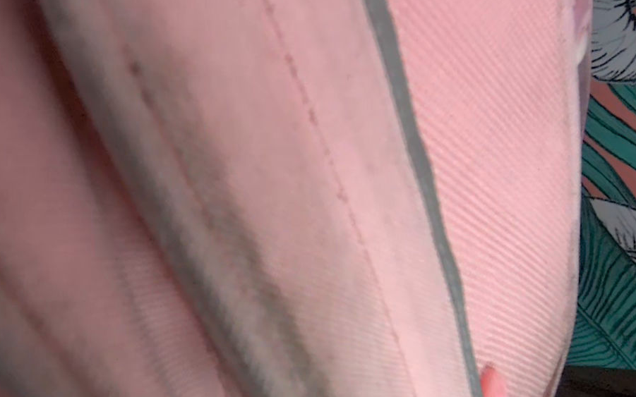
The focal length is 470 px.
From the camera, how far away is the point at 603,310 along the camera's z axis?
2.310ft

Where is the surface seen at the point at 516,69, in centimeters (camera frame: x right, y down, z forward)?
(4.2, -2.6, 12.1)

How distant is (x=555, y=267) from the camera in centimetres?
17.0

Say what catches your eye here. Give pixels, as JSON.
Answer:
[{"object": "bag", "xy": [210, 121]}]

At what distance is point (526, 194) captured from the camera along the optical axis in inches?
5.40

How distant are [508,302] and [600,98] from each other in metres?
0.668

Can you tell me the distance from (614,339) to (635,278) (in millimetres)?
78

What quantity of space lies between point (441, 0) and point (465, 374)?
0.071 meters

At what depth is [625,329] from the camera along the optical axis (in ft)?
2.261

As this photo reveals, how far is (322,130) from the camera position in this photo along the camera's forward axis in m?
0.065

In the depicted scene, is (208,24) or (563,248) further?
(563,248)

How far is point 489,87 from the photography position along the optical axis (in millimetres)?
113

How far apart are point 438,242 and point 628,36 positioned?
29.01 inches

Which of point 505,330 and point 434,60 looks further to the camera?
point 505,330

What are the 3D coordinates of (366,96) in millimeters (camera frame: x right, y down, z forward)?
(6, -13, 71)

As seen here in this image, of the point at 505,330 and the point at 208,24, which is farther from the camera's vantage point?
the point at 505,330

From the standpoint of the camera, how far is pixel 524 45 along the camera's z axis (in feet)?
0.403

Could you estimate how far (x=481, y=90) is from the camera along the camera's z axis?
11.1cm
